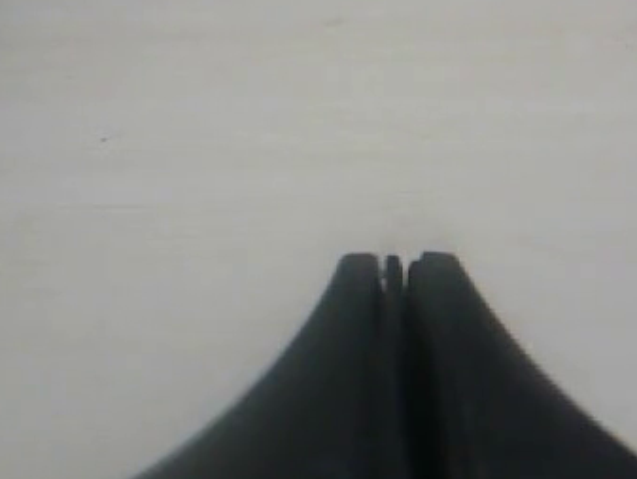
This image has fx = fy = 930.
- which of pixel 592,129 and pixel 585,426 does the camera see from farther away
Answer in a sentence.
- Pixel 592,129 is the farther one.
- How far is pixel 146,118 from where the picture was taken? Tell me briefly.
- 49.5 cm, roughly.
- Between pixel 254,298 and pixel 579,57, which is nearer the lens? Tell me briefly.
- Closer: pixel 254,298
